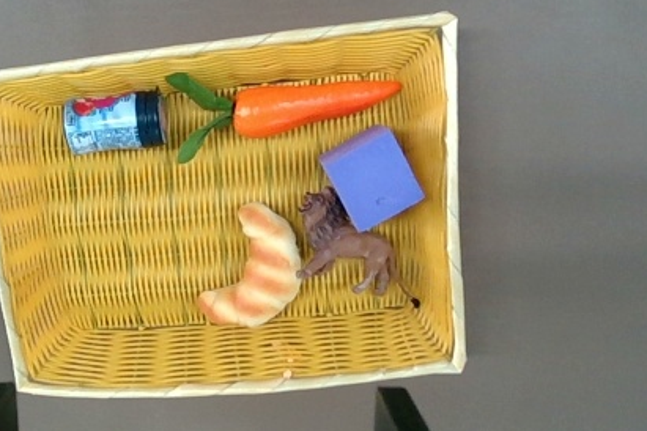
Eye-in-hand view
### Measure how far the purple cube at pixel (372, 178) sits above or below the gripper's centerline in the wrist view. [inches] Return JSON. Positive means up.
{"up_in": 0.9}

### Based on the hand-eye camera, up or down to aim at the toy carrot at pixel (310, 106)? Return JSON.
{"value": "up"}

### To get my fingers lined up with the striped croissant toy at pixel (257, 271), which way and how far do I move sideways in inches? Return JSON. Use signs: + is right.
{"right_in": 1.0}

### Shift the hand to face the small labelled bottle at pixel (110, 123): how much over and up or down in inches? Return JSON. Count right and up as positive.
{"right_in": -3.7, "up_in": 2.6}

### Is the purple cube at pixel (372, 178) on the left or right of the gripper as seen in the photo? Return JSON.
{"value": "right"}

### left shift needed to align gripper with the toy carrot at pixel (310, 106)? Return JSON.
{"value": false}

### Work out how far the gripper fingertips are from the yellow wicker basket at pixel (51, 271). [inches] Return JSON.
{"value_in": 17.3}

